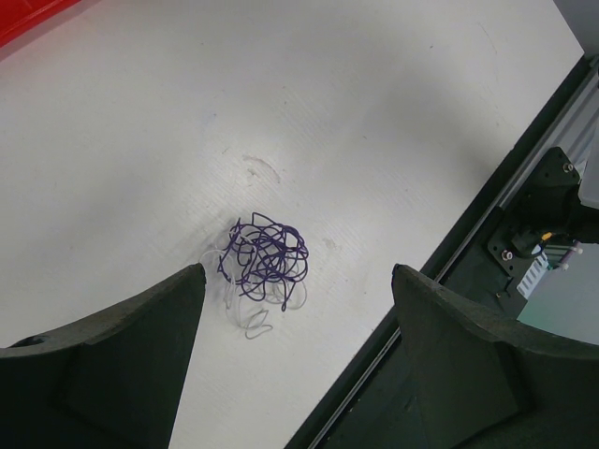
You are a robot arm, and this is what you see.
Laterally, the red tray at pixel 25,18 lies away from the gripper tips by 220 mm to the left.
Moving straight along its axis, the tool tip reaches the level of the red tray at pixel 25,18 after 235 mm.
